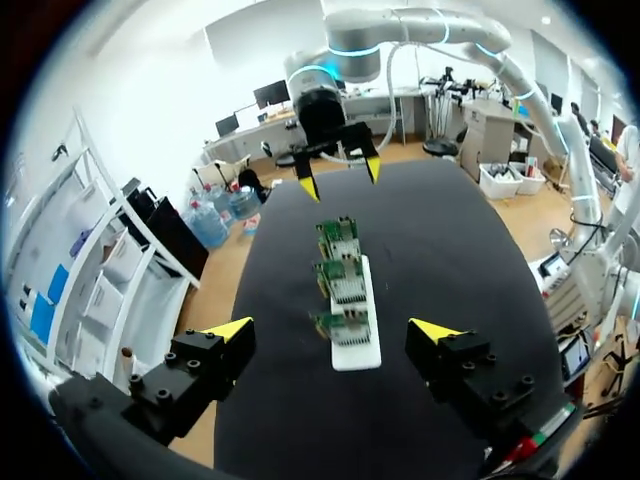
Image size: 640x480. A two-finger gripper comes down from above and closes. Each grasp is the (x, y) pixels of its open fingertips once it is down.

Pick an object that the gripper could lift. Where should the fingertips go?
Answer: [[313, 271], [368, 273]]

